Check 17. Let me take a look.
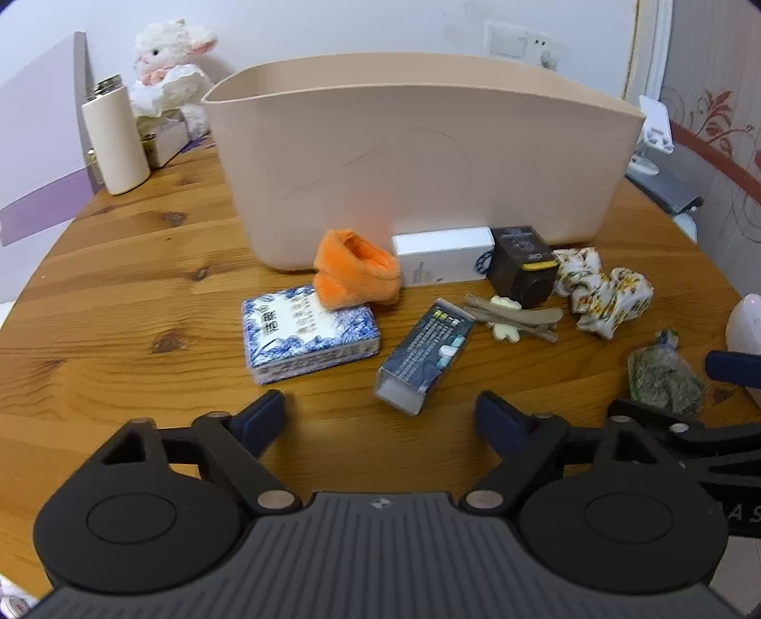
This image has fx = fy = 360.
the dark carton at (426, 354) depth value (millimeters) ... 156
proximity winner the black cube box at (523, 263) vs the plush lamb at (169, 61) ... black cube box
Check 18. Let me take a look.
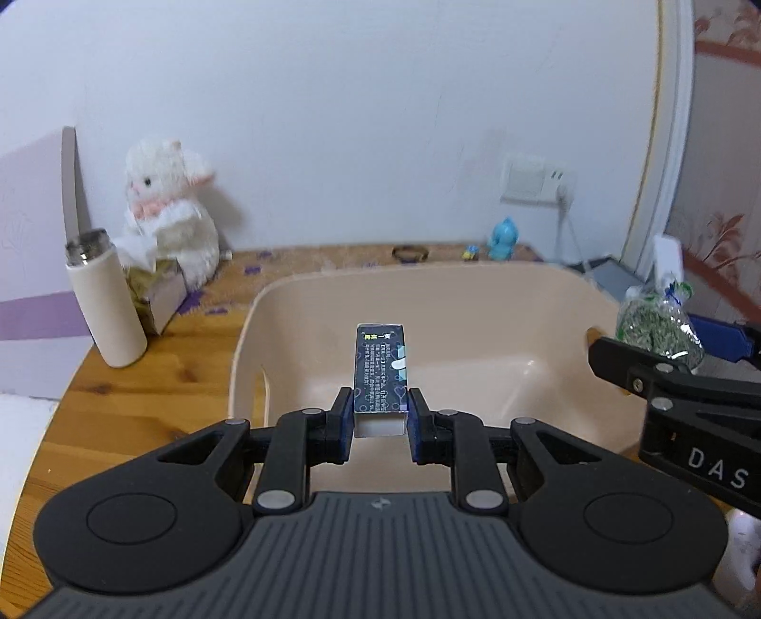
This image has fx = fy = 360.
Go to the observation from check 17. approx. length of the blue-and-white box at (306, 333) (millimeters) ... 64
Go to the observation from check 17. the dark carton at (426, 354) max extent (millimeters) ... 58
